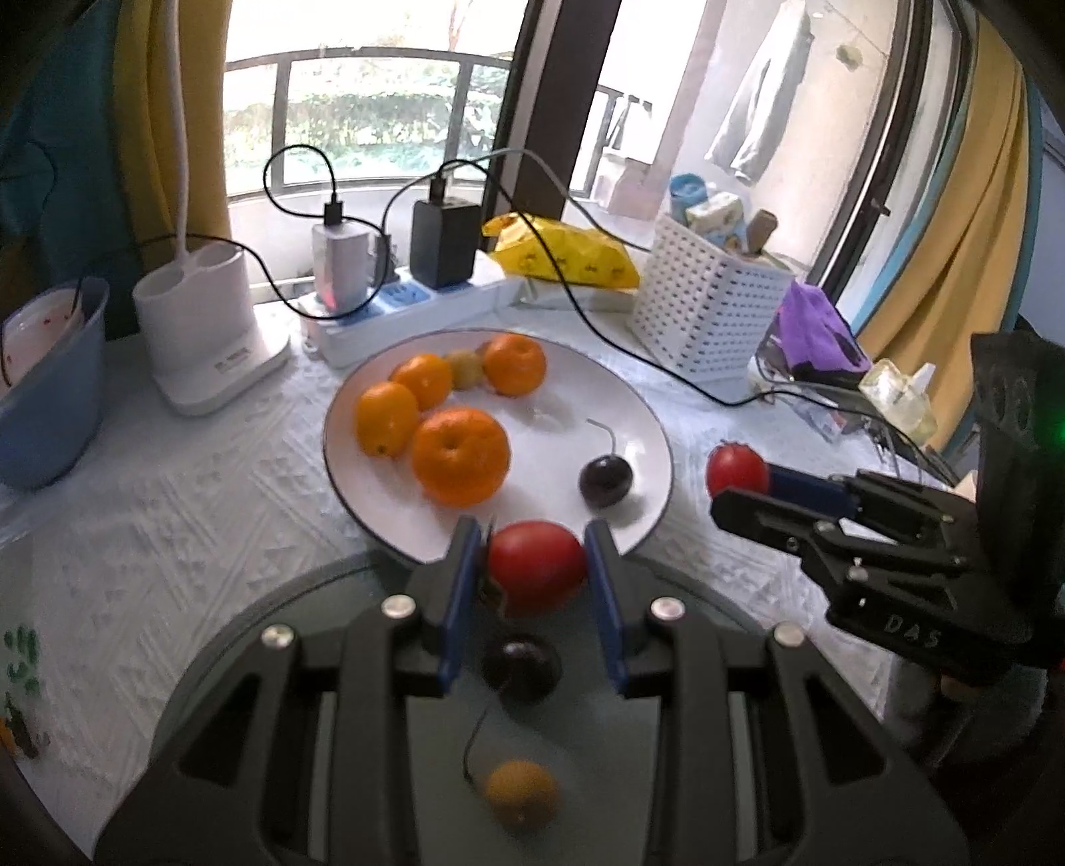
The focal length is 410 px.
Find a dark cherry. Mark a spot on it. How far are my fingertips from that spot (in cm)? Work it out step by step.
Where the fingertips would meet: pixel (528, 537), depth ≈ 13.1 cm
Dark cherry: pixel (608, 476), depth ≈ 19.3 cm
Ahead = object depth − fingertip depth = 19.3 − 13.1 = 6.2 cm
Right of the fingertips ≈ 3.8 cm
Down from the fingertips ≈ -1.3 cm
Distance = √(ahead² + right² + down²) = √(6.2² + 3.8² + (-1.3)²) = 7.4 cm
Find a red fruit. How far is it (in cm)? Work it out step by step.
Pixel: (534, 557)
Opposite edges: (492, 578), (583, 553)
Apparent span = √((583 − 492)² + (578 − 553)²) = 94 px
True span ≈ 2.6 cm
Depth = focal length × true span ÷ apparent span = 410 × 2.6 ÷ 94 = 11.3 cm
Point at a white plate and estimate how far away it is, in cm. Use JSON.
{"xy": [552, 440], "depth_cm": 23.4}
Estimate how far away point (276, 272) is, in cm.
137.3
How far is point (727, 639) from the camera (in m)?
0.07
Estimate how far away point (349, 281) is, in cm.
24.2
